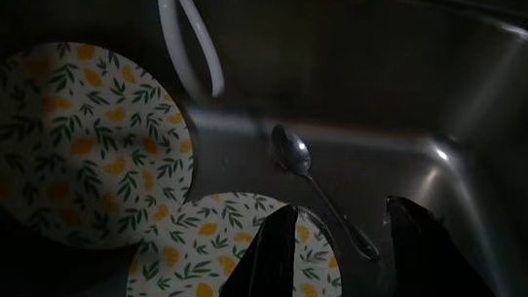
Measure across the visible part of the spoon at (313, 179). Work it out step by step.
Physical span ~ 18.3 cm
Opposite edges: (273, 128), (377, 259)
Span in the image = sqrt((377 - 273)**2 + (259 - 128)**2) = 167 px
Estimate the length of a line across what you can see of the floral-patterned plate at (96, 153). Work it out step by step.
Physical span ~ 17.8 cm
Opposite edges: (96, 47), (96, 247)
Span in the image = 247 - 47 = 200 px
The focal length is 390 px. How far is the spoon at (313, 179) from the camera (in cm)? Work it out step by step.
Depth = focal length * physical span / span in the image = 390 * 18.3 / 167 = 42.7 cm
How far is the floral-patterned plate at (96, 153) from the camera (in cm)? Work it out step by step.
Depth = focal length * physical span / span in the image = 390 * 17.8 / 200 = 34.7 cm
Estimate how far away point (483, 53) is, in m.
0.404
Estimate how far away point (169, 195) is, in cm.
37.0
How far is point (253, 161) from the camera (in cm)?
42.0
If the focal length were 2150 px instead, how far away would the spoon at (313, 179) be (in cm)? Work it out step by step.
Depth = focal length * physical span / span in the image = 2150 * 18.3 / 167 = 235.6 cm
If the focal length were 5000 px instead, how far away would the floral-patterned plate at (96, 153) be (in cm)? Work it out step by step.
Depth = focal length * physical span / span in the image = 5000 * 17.8 / 200 = 445.0 cm
